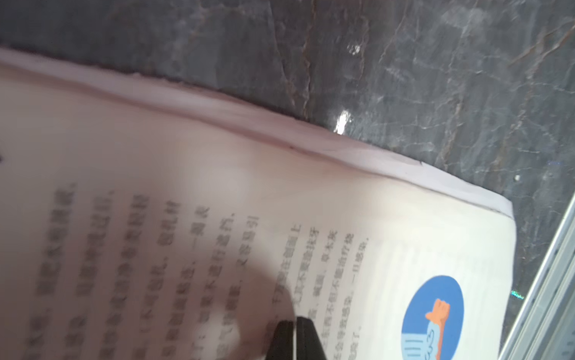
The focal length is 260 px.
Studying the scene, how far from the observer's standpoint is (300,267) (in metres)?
0.104

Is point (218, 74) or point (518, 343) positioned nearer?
point (218, 74)

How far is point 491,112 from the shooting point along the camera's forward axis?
144 millimetres

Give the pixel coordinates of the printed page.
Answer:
(130, 205)

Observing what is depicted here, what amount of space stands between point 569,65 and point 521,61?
0.153 ft

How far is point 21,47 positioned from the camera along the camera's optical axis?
0.078 m

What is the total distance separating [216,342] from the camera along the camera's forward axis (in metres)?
0.097

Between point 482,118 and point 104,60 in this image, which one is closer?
point 104,60

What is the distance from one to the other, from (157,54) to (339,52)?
69 millimetres

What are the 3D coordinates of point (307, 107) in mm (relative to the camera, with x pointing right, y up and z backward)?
(9, 29, -109)

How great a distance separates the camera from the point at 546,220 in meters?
0.189

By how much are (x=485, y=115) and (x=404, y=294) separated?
0.346 ft

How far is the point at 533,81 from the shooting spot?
0.491ft

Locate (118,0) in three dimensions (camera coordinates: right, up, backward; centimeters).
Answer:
(-5.2, 5.2, -8.2)

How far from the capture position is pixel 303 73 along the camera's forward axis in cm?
10.5

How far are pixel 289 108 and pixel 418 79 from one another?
0.068m

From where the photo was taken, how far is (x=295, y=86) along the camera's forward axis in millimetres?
105

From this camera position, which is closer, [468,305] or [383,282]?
[383,282]
